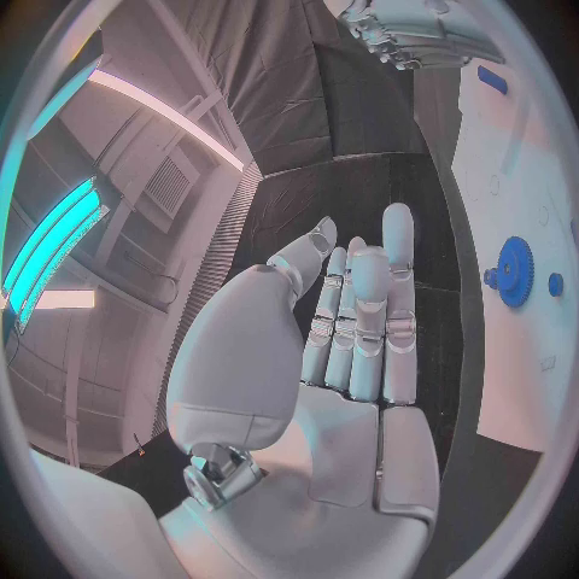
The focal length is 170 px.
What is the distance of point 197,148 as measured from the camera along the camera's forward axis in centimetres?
176.6

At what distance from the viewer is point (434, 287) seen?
57.9 centimetres

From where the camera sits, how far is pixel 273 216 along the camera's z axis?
118.0 centimetres

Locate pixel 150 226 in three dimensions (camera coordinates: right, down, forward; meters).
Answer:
(-1.542, -0.560, 1.332)

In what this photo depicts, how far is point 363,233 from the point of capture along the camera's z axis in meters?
0.81

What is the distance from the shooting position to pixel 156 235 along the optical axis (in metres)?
1.40

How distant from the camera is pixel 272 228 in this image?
1127mm

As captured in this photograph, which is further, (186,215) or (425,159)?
(186,215)

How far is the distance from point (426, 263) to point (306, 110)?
111.6 centimetres

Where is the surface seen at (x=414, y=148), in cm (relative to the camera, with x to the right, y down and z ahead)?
(86.9, -81.1, 81.4)

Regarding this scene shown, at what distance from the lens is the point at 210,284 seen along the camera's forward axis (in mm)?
1223

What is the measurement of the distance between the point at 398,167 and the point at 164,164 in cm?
230.1

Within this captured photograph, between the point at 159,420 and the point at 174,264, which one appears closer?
the point at 159,420

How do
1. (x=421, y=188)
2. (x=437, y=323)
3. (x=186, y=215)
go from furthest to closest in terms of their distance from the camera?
(x=186, y=215) → (x=421, y=188) → (x=437, y=323)

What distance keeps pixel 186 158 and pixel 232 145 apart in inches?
27.38

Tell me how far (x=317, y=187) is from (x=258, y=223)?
0.50m

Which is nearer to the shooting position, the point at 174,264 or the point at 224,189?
the point at 174,264

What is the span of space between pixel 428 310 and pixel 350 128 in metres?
1.09

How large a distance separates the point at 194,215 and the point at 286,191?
122.9cm

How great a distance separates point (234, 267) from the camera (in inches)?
45.41

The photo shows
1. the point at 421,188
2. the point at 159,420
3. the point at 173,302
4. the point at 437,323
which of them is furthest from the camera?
the point at 173,302

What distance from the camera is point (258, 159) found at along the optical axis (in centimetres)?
137.4

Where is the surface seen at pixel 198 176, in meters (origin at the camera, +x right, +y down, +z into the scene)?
(-1.271, -1.234, 1.804)
